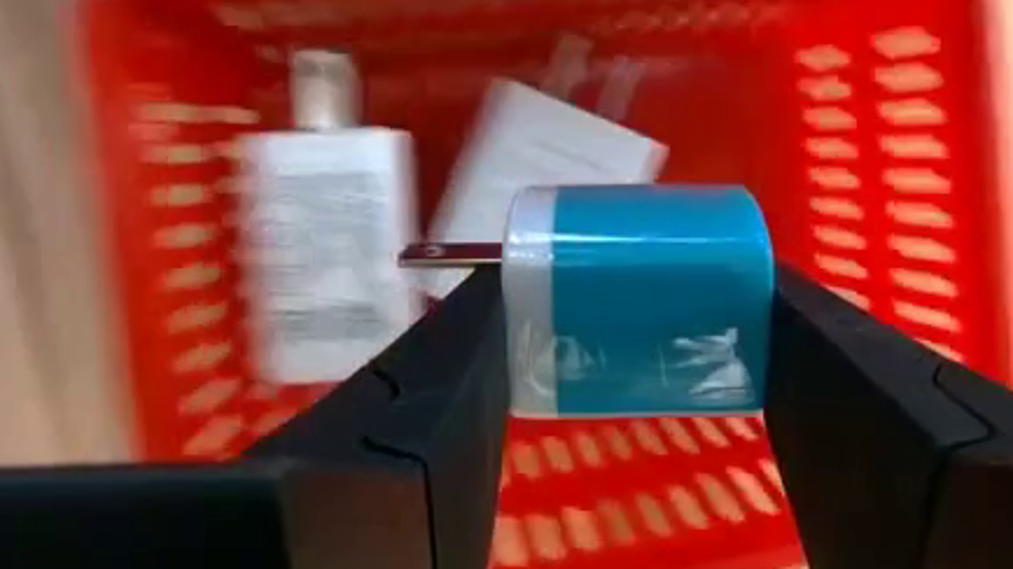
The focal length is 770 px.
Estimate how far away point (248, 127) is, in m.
0.153
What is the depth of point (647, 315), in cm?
9.6
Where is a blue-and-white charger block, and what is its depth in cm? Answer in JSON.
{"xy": [638, 301], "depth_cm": 9.6}
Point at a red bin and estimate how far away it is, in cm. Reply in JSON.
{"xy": [927, 115], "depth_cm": 14.8}
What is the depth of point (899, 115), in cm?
15.4
